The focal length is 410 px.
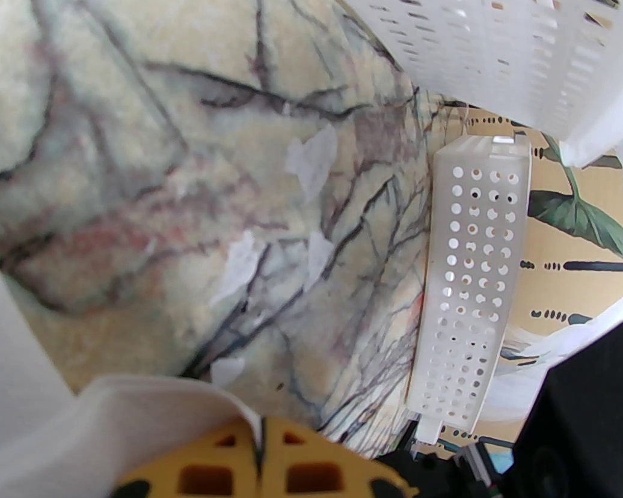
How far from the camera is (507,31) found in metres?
0.091

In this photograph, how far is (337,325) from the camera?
6.91 inches

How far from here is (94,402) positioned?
0.061 m

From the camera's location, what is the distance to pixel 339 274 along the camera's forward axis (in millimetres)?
168

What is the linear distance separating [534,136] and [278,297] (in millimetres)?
621

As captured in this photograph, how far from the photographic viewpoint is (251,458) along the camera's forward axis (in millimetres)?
70

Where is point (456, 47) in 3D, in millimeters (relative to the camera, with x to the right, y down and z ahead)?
(55, -71, 124)

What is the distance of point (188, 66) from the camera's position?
7.7 centimetres

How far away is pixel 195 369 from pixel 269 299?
3.4 cm

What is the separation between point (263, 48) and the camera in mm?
99

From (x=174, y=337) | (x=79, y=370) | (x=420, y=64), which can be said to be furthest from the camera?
(x=420, y=64)

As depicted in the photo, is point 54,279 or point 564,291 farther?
point 564,291

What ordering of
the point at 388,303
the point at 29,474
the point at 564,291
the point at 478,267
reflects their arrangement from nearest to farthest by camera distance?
the point at 29,474 → the point at 388,303 → the point at 478,267 → the point at 564,291

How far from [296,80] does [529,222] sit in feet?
2.014

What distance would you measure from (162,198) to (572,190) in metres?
0.677

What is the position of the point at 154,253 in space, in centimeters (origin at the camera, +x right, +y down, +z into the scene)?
(-3.2, 0.1, 7.9)

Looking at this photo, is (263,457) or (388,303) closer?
(263,457)

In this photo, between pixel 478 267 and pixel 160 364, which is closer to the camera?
pixel 160 364

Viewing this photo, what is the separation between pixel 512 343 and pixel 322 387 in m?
0.606

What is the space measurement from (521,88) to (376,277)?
0.124 m

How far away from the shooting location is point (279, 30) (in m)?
0.105

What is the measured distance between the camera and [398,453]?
0.439 feet

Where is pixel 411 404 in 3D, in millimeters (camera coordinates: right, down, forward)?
(109, 163, 392)
